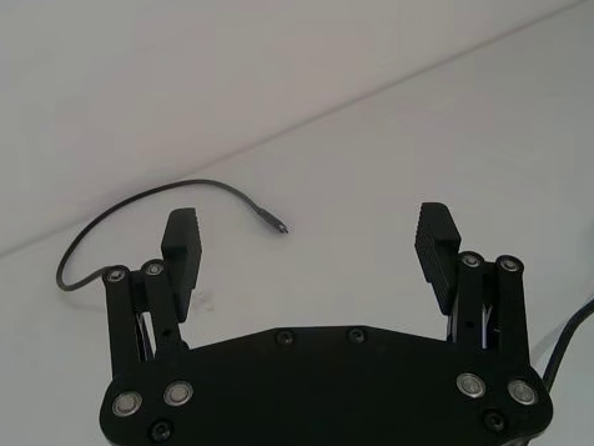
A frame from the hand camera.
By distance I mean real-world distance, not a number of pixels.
dist point x=180, y=401 to point x=149, y=133: 38.4 cm
true distance point x=241, y=401 to point x=469, y=400: 4.7 cm
est. distance point x=79, y=21 to point x=215, y=113: 14.8 cm
point x=149, y=133 depth beyond point x=180, y=401: 34.7 cm
point x=433, y=442 depth from viewpoint: 9.6 cm
estimated depth of point x=79, y=21: 37.6 cm
farther from lens, point x=215, y=113 or point x=469, y=400: point x=215, y=113
